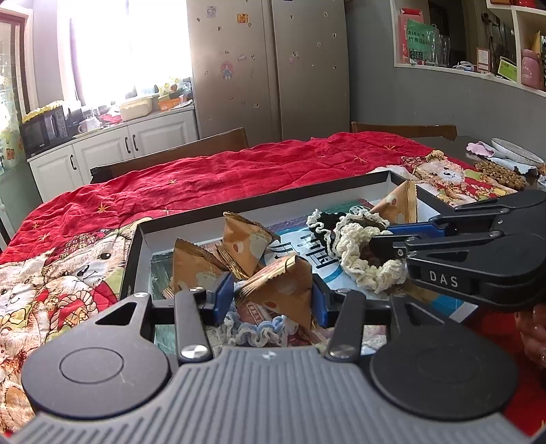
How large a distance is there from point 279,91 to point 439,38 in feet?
3.017

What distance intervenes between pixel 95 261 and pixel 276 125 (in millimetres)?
1260

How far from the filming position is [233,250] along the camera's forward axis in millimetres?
222

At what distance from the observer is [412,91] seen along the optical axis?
1002 millimetres

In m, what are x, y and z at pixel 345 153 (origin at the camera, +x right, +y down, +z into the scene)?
(0.149, -0.125, 0.477)

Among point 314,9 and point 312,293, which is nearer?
point 312,293

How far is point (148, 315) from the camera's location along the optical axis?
0.082 metres

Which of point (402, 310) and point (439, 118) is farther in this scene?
point (439, 118)

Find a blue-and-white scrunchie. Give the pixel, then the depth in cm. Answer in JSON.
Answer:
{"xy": [259, 328], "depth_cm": 15.3}

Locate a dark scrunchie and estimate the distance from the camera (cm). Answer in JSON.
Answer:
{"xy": [324, 222], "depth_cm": 23.3}

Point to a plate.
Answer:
(515,150)

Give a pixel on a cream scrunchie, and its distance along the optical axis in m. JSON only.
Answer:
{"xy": [360, 263], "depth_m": 0.181}

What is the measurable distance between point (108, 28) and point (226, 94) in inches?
56.50

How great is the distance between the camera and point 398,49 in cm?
97.5

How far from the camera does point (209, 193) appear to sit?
0.376m

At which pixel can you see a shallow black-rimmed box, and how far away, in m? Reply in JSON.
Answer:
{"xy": [259, 202], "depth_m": 0.275}

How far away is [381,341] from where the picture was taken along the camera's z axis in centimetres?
14.8

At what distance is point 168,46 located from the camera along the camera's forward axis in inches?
61.78

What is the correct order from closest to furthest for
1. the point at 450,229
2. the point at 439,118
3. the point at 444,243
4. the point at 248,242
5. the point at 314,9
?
the point at 444,243
the point at 450,229
the point at 248,242
the point at 439,118
the point at 314,9

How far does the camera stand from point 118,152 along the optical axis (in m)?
1.449

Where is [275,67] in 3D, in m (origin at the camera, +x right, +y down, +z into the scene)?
(0.026, -0.800, 1.196)

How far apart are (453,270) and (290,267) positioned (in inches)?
3.30
